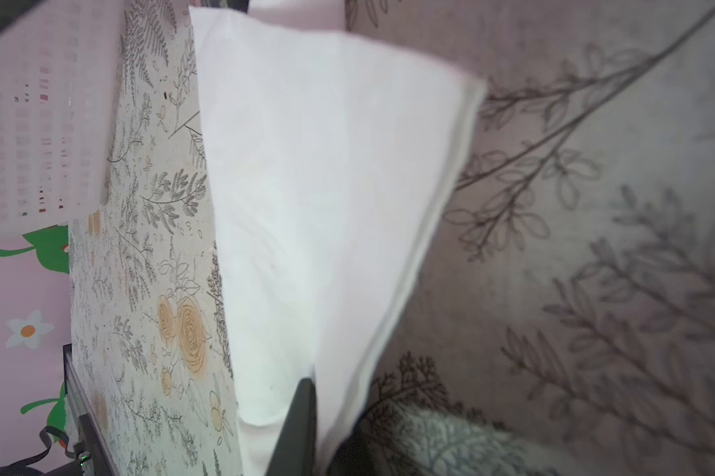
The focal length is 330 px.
To bring the tool in line with the white perforated basket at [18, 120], nudge it left.
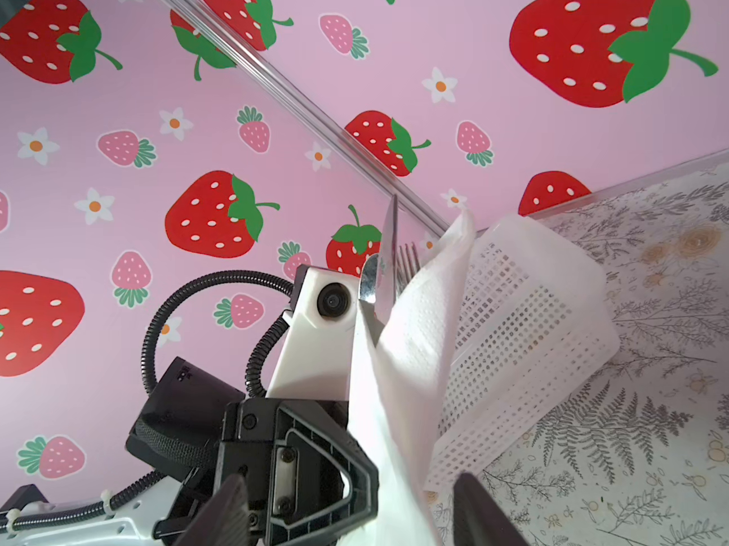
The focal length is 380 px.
To bring the tool in line with the napkin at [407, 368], nudge it right.
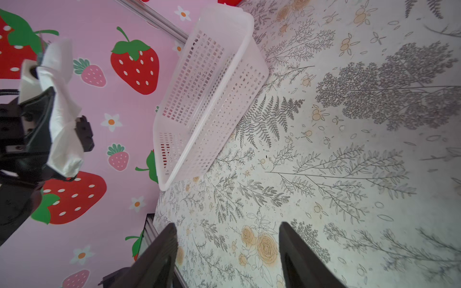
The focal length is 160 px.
To bring the tool in line with the white perforated basket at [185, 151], nudge it left.
